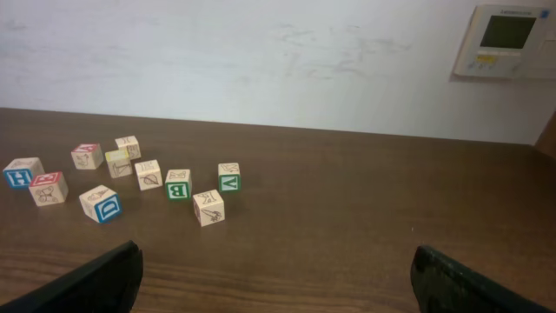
Is the gripper going to be short of the bird block at 101,203 even after moving 40 cm in the direction it points?
no

Which direction, left or right, aligns the end effector with the bird block at 101,203? Tell me briefly.
Left for the bird block at 101,203.

Looking at the gripper, is the pale block at 207,200 off to its left or its right? Tell me briefly.
My answer: left.

How far must the jaws travel forward to reach the level of the pale block at 207,200? Tell me briefly.
21.7 cm in the pointing direction.

